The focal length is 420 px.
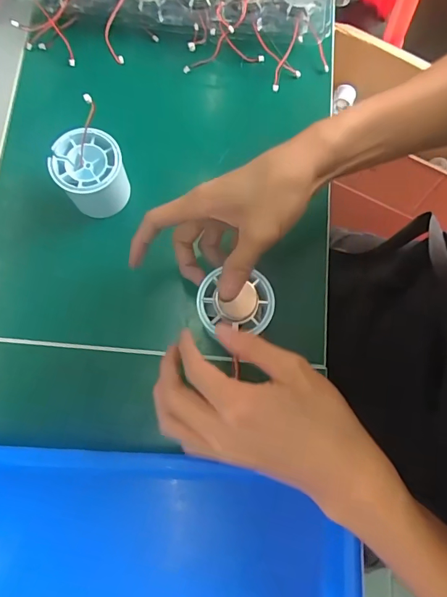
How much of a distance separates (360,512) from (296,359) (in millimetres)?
89

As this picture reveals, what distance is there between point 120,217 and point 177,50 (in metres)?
0.176

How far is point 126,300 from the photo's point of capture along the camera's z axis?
1.212ft

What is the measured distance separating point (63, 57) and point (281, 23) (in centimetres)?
20.9

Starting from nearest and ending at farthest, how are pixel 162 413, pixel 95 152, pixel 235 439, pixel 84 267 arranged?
1. pixel 235 439
2. pixel 162 413
3. pixel 95 152
4. pixel 84 267

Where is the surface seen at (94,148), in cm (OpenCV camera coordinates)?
(-10.3, -12.0, 33.5)

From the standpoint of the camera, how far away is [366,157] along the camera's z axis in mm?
286

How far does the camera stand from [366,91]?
1050 millimetres

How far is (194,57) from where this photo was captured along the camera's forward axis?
0.405 m

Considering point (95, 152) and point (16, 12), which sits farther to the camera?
point (16, 12)

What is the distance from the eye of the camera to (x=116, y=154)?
33.2 centimetres

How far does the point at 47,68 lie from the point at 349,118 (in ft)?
0.996

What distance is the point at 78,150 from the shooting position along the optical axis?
1.100 ft

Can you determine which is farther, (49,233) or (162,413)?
(49,233)

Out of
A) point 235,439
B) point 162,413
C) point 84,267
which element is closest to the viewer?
point 235,439

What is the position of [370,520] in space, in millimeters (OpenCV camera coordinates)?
(80, 121, 230)

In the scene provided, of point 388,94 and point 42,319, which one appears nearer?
point 388,94

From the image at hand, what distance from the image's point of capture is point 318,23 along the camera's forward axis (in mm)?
387

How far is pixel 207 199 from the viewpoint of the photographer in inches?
10.84

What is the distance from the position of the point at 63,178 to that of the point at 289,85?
0.772 ft

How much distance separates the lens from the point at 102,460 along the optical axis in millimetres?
301

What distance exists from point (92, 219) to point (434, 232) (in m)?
0.345

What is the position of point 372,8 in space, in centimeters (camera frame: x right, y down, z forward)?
(45.7, -88.6, 129.0)
